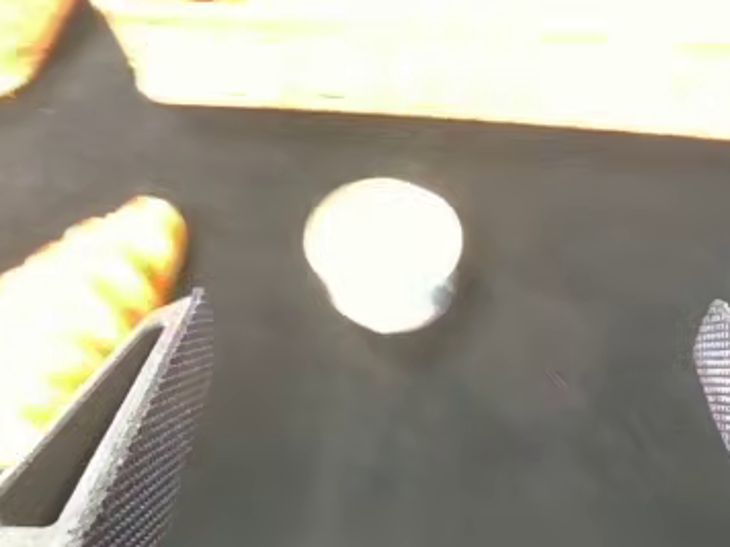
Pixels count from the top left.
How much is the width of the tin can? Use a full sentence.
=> A gripper closing on the tin can needs an opening of about 7 centimeters.
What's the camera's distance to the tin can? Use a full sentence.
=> From the look of it, the tin can is 30 centimeters from the camera.
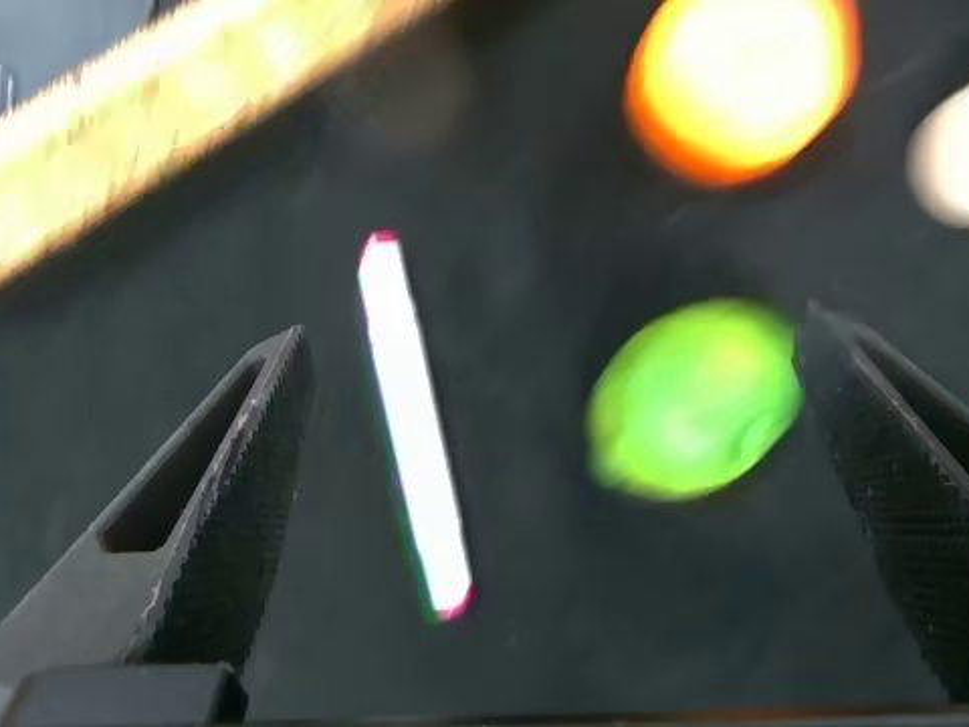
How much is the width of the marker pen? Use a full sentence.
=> A gripper closing on the marker pen needs an opening of about 2 centimeters.
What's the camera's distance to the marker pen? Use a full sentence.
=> From the look of it, the marker pen is 27 centimeters from the camera.
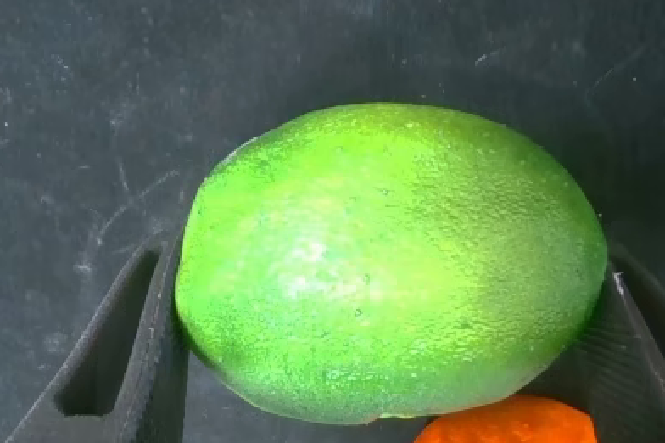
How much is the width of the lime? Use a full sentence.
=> A gripper closing on the lime needs an opening of about 5 centimeters.
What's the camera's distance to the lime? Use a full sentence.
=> From the look of it, the lime is 8 centimeters from the camera.
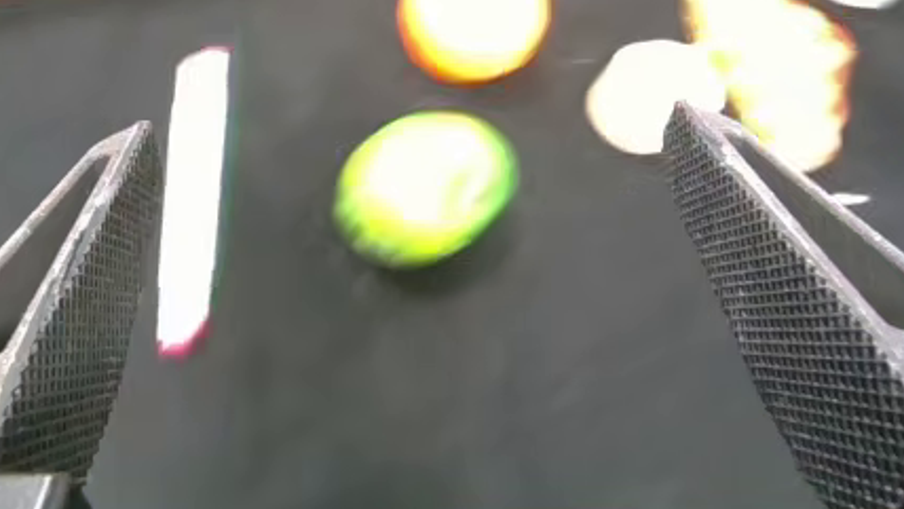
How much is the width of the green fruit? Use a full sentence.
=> A gripper closing on the green fruit needs an opening of about 8 centimeters.
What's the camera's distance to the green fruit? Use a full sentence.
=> From the look of it, the green fruit is 29 centimeters from the camera.
